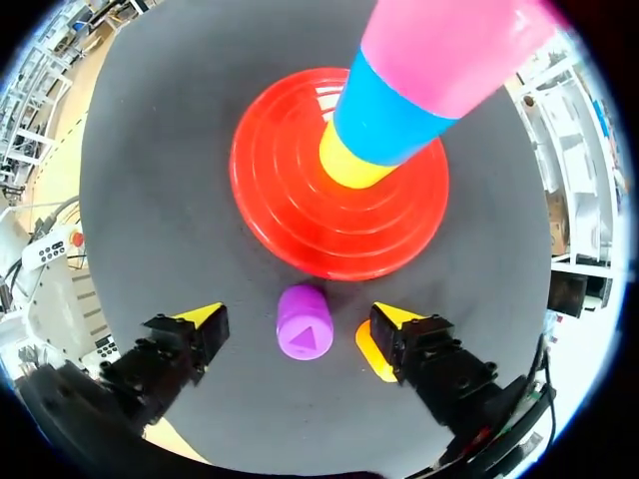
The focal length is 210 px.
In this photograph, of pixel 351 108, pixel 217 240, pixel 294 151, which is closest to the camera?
pixel 351 108

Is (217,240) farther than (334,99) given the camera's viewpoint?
Yes

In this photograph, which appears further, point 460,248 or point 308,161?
point 460,248

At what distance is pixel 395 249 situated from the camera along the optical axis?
0.135 m

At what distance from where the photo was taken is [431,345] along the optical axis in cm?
6.1

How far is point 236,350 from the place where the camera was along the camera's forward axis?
15.4cm

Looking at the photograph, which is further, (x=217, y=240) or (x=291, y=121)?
(x=217, y=240)

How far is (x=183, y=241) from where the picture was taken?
152mm

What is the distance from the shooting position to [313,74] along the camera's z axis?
0.436 ft

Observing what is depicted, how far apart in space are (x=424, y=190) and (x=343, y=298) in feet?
0.337

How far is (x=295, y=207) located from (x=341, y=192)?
0.031 m

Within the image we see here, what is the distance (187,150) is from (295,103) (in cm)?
9.8

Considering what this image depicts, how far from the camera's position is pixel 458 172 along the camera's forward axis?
0.526 ft

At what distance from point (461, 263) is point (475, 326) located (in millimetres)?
88

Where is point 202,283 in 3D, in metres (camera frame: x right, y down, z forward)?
(-0.085, 0.041, 0.153)

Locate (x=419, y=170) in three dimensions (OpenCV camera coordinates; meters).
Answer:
(0.082, -0.046, 0.134)

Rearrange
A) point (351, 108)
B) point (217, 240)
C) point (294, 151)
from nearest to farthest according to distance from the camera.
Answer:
point (351, 108) < point (294, 151) < point (217, 240)

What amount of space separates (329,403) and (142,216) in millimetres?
254

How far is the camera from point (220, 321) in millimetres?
94

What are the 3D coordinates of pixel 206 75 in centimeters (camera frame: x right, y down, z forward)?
(-10.1, -15.8, 14.8)

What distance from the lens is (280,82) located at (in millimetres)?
133

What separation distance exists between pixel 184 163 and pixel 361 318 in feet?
0.647

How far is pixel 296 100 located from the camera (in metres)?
0.132
